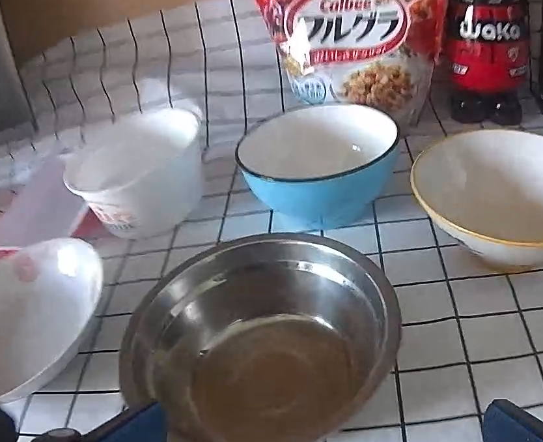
depth at the surface at (314,326): 331 millimeters
how much farther the surface at (7,41) is than the surface at (306,392): 219 millimeters
estimated 3D distance, the surface at (314,326) to the surface at (146,180): 200 millimeters
the surface at (6,330) distance to camera: 406 millimeters
